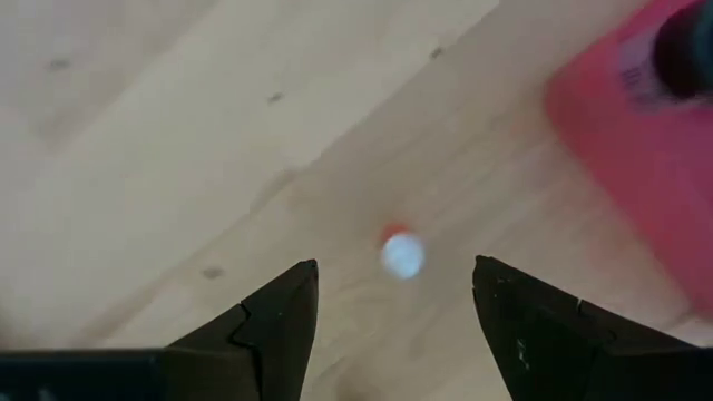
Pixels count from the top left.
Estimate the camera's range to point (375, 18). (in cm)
18.3
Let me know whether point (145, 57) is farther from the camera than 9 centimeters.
yes
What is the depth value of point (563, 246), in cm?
19.5
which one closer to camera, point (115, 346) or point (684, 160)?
point (684, 160)
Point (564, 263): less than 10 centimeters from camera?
no
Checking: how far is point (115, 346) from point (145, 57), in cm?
17.2
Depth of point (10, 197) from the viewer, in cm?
20.7
